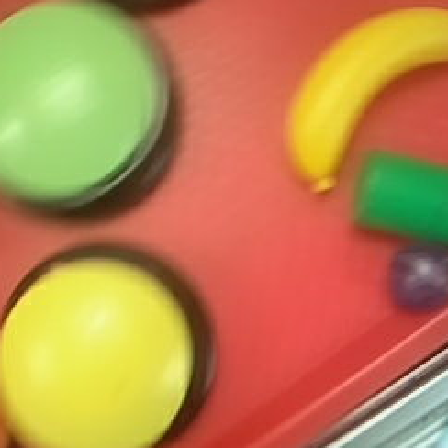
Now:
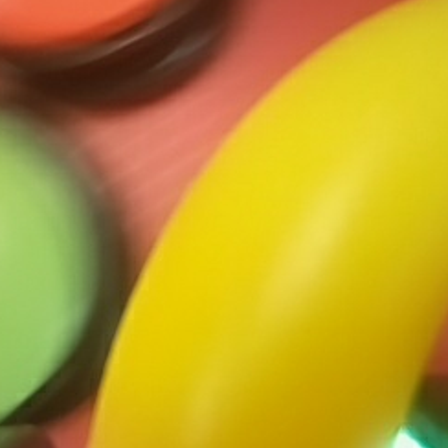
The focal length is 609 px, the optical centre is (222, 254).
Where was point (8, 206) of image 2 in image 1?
[111, 50]
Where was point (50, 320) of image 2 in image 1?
[137, 115]
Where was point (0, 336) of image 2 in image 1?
[109, 125]
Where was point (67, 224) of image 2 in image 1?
[145, 60]
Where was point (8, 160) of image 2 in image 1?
[110, 25]
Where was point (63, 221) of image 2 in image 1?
[143, 57]
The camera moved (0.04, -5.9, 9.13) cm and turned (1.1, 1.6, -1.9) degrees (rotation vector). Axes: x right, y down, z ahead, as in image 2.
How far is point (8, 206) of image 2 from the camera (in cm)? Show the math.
Match in image 1: (111, 50)
Lens distortion: small
Corrected for the turn = (111, 50) rotated by (-1.1, -1.6, 1.9) degrees = (101, 58)
Parallax in y = 58 - 206 = -148 px
Pixels from centre = 58 - 254 = -196 px
Depth = (focal length * move down - pixels from centre * move ahead) / parallax = (609 * (-5.9) - (-196) * 9.13) / (-148) = (-3593.1 - (-1789.48)) / (-148) = -1803.62 / (-148) = 12.2 cm
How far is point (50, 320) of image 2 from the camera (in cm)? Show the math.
Match in image 1: (137, 115)
Lens distortion: small
Corrected for the turn = (137, 115) rotated by (-1.1, -1.6, 1.9) degrees = (124, 124)
Parallax in y = 124 - 320 = -196 px
Pixels from centre = 124 - 254 = -130 px
Depth = (focal length * move down - pixels from centre * move ahead) / parallax = (609 * (-5.9) - (-130) * 9.13) / (-196) = (-3593.1 - (-1186.9)) / (-196) = -2406.2 / (-196) = 12.3 cm
